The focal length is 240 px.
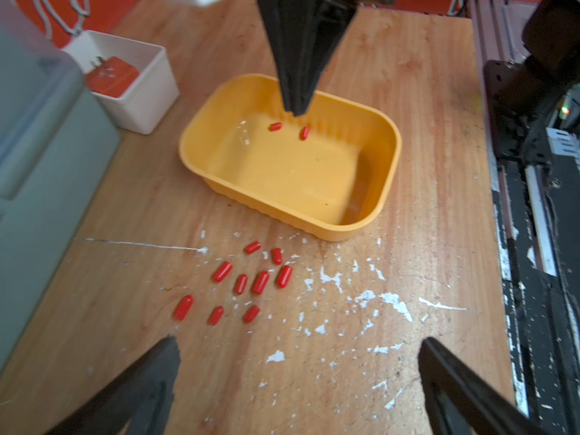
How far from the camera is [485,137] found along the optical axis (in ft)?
1.16

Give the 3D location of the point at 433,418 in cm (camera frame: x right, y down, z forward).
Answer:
(4.9, 6.5, 8.5)

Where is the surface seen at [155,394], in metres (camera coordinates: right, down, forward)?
(-0.046, 0.057, 0.087)

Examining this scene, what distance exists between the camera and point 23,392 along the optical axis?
0.824 feet

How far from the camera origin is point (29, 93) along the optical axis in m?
0.25

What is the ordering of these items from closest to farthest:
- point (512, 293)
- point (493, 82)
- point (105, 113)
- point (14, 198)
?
point (14, 198) → point (512, 293) → point (105, 113) → point (493, 82)

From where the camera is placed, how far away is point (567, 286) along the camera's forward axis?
26.5cm

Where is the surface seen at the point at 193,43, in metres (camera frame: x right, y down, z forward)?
(-0.187, -0.318, 0.470)

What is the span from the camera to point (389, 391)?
237 millimetres

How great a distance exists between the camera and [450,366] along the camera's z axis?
76 mm

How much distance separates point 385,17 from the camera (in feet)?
1.59

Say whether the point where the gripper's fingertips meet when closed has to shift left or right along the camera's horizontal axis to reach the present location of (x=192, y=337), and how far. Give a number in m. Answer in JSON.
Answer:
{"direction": "left", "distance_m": 0.105}

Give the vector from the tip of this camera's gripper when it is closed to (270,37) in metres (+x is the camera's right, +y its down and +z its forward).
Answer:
(-0.014, -0.152, 0.051)

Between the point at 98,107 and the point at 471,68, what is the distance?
58.5 centimetres

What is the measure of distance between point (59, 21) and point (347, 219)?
0.61 metres

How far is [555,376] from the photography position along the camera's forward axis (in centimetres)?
23.5

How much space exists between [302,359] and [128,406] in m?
0.20

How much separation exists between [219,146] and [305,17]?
24.6cm

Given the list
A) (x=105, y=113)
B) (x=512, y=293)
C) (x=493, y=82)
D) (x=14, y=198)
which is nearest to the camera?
(x=14, y=198)

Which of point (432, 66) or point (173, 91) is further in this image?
point (432, 66)

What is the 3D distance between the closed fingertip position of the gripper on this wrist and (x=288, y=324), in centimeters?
17.8

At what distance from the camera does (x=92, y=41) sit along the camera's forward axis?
1.245 feet

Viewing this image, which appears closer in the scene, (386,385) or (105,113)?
(386,385)

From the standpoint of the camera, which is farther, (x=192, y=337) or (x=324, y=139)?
(x=324, y=139)

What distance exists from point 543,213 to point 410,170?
16.7 centimetres

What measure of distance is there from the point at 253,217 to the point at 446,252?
0.24m

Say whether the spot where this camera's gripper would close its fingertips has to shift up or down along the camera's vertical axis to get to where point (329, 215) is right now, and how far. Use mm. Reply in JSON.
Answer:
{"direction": "up", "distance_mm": 50}
